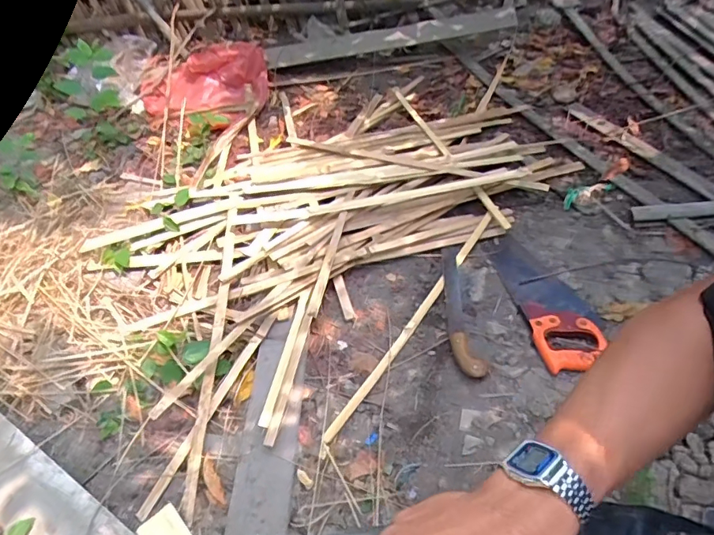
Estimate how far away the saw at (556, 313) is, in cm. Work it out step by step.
Opposite edges: (508, 234), (579, 371)
True size ≈ 29.9 cm
Size in pixels = sqrt((579 - 508)^2 + (371 - 234)^2) = 154 px
Focal length ≈ 490 px
Depth = focal length * true size / size in pixels = 490 * 29.9 / 154 = 95.1 cm
